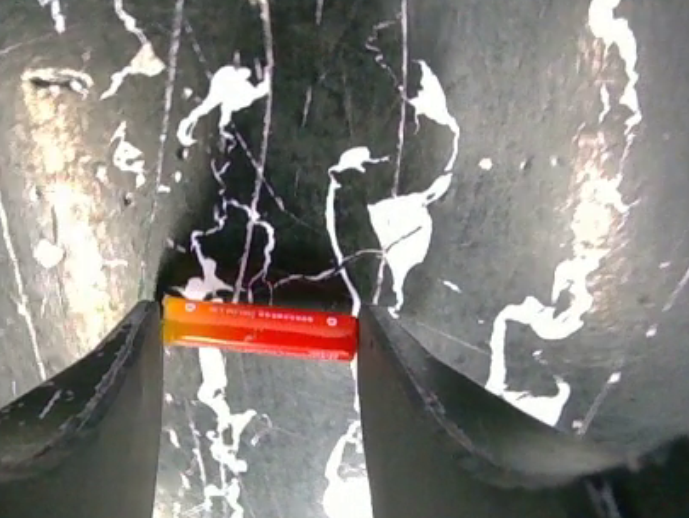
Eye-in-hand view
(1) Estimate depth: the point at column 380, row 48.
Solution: The point at column 380, row 48 lies at roughly 14 centimeters from the camera.
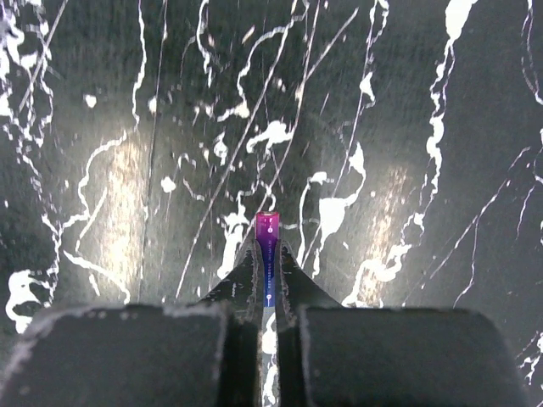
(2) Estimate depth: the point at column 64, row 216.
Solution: The point at column 64, row 216 lies at roughly 16 centimeters from the camera.
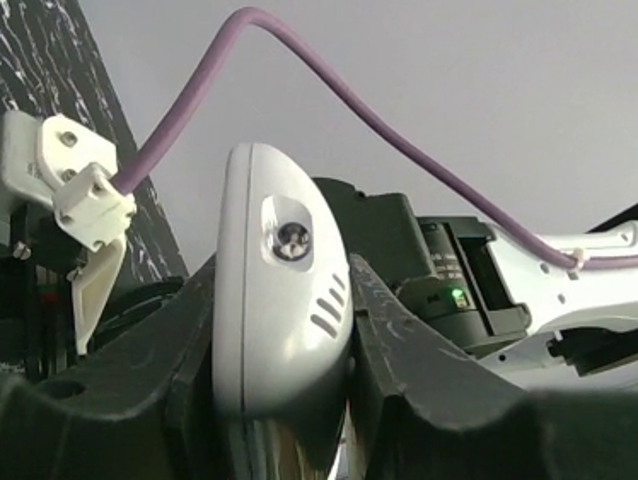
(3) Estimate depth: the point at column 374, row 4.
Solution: The point at column 374, row 4 lies at roughly 82 centimeters from the camera.
